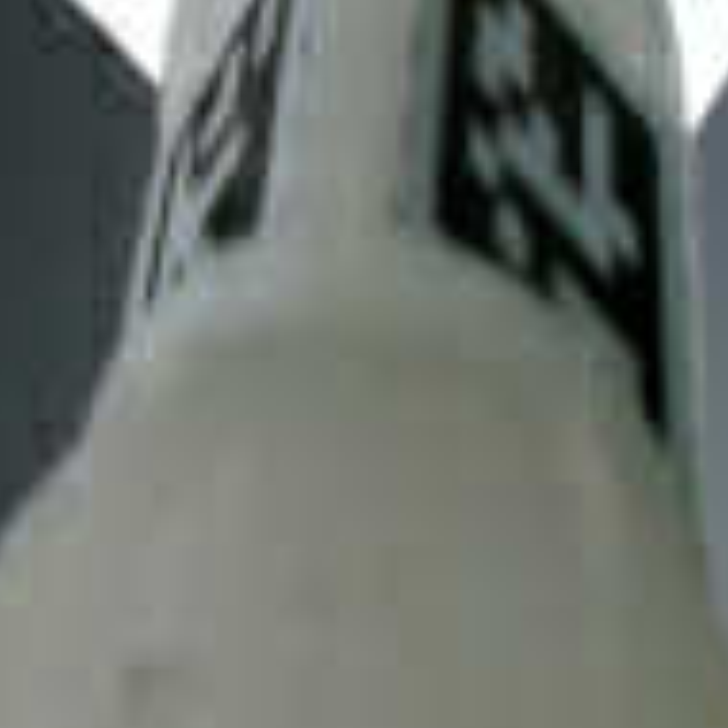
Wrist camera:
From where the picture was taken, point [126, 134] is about 9.2 in away.
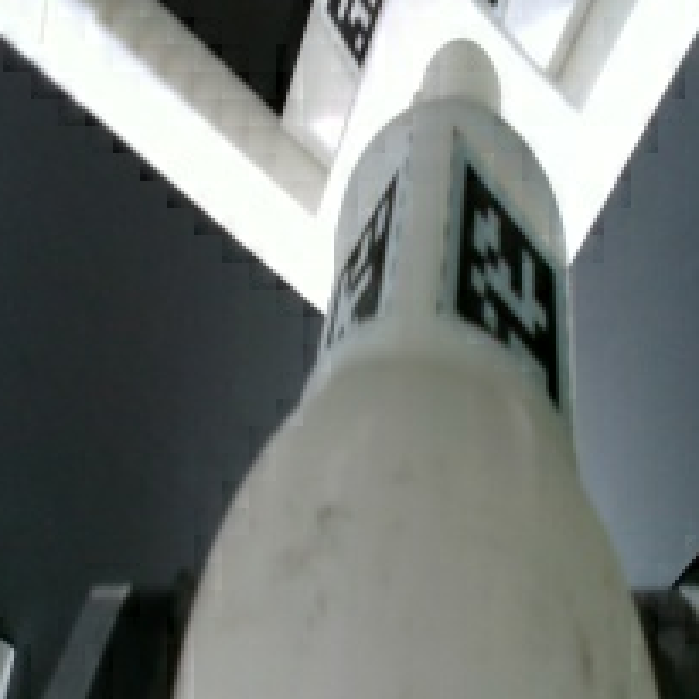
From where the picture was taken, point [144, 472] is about 11.5 in away.
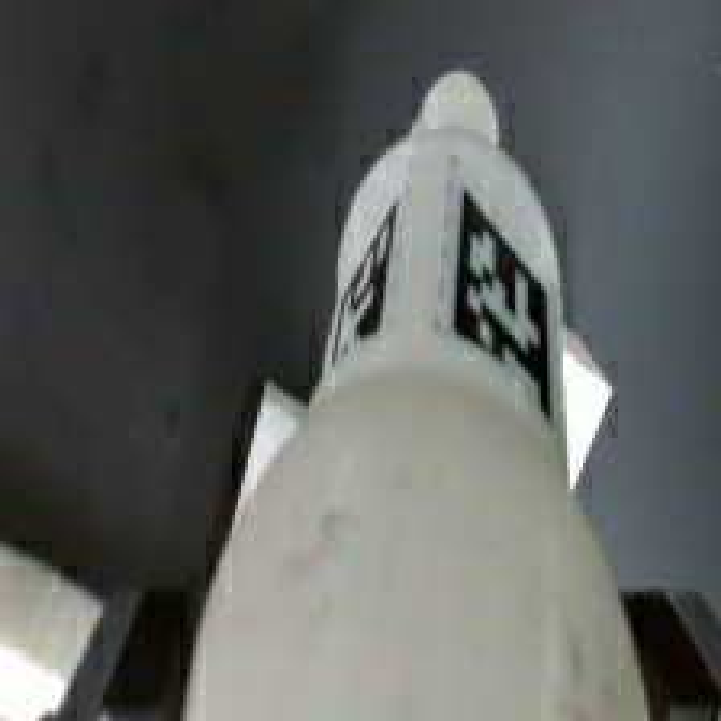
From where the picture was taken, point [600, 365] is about 8.2 in away.
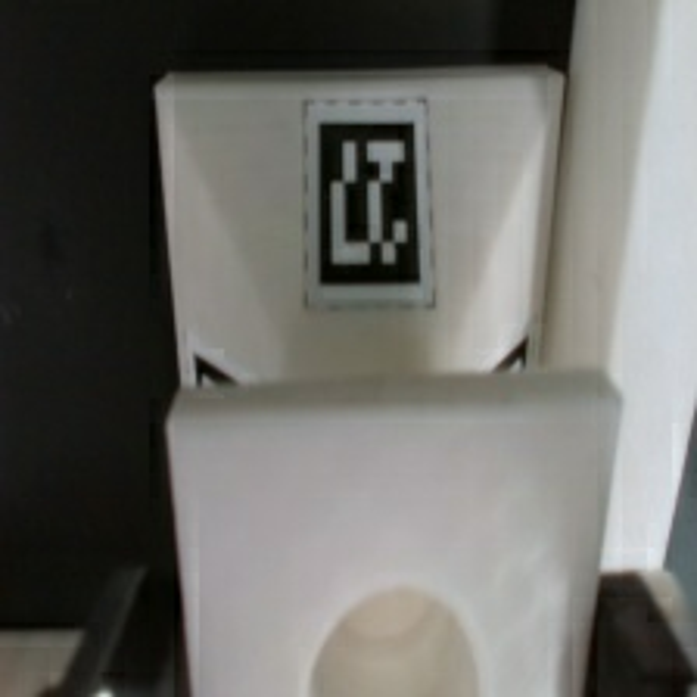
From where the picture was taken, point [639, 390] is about 3.9 in away.
